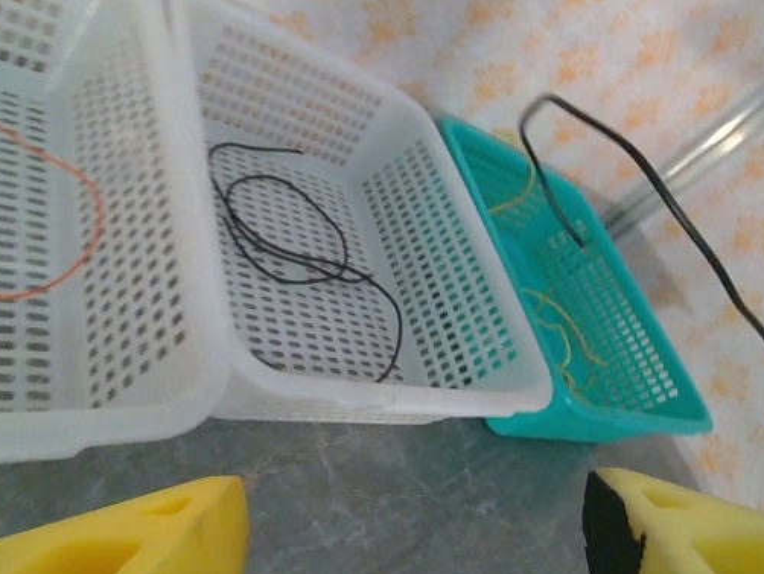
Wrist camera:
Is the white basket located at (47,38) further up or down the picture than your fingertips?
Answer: The white basket located at (47,38) is further up in the picture.
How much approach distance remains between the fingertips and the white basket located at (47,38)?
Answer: The white basket located at (47,38) is 36.4 centimeters ahead.
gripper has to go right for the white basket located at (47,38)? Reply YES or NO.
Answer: NO
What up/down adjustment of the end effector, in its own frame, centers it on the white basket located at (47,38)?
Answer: The up/down move of the end effector in its own frame that lines it up with the white basket located at (47,38) is 4.4 centimeters up.
